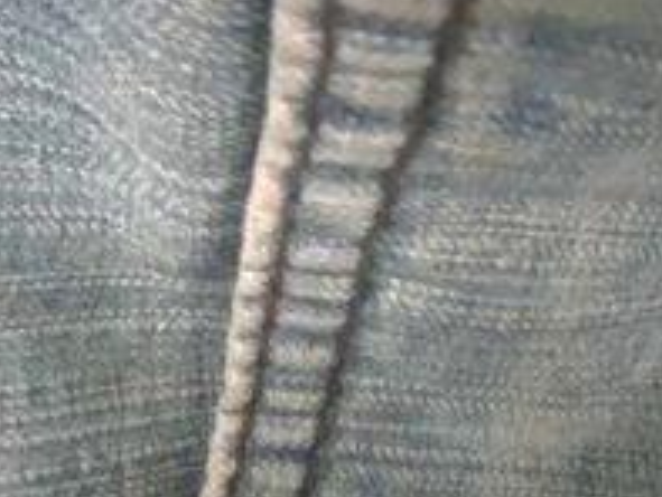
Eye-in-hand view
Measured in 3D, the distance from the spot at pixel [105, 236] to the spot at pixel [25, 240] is 0.8 cm.
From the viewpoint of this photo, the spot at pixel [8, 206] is 11.3 cm away.
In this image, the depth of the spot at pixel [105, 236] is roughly 11.3 cm.
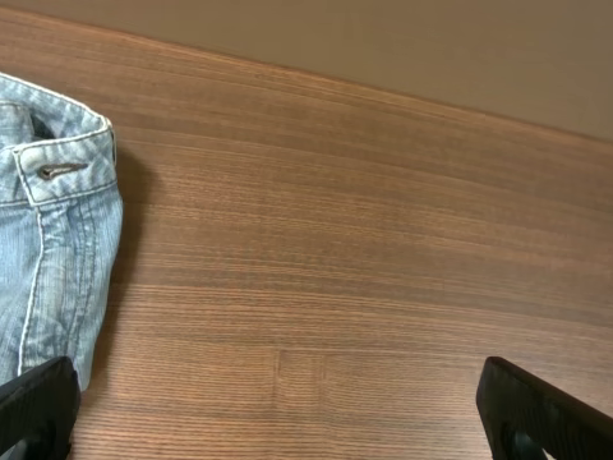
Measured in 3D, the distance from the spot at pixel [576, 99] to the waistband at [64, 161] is 50.0 cm.
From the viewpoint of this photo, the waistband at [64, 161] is 25.8 cm away.
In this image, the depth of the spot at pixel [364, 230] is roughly 37.8 cm.
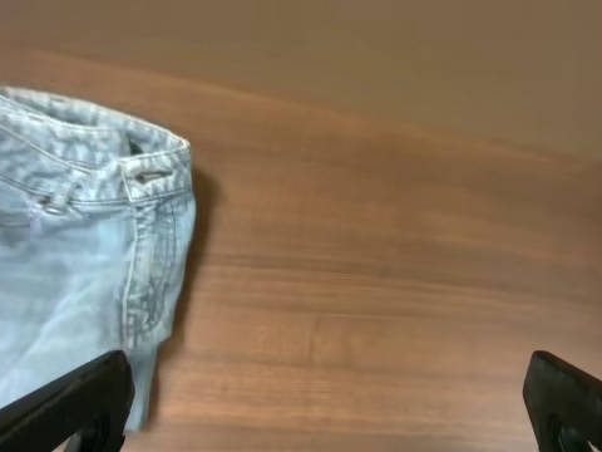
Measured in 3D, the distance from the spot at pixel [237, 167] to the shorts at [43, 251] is 20.2 cm.
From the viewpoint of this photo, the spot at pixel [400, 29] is 42.6 cm away.
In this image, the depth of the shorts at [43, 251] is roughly 35.8 cm.
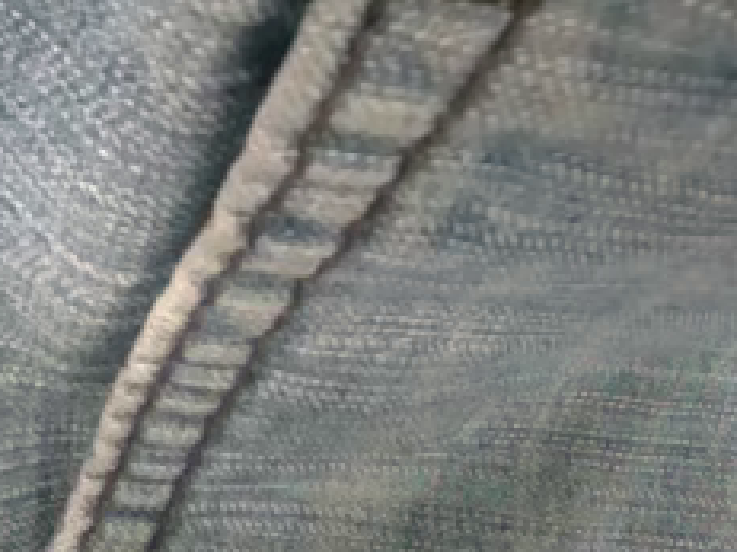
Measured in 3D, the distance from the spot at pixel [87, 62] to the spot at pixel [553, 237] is 6.0 cm.
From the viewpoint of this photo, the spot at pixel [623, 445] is 14.2 cm away.
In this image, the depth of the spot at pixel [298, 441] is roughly 12.4 cm.
